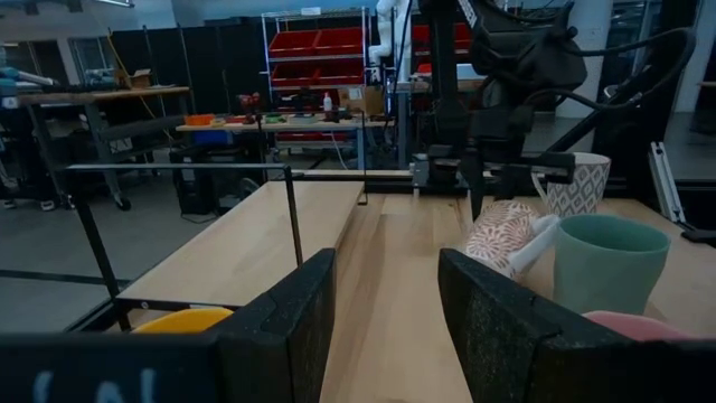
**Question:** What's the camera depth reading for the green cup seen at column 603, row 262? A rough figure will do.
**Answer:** ~31 cm

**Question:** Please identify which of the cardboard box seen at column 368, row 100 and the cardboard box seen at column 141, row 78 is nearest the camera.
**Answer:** the cardboard box seen at column 368, row 100

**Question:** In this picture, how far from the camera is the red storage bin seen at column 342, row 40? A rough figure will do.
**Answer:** ~367 cm

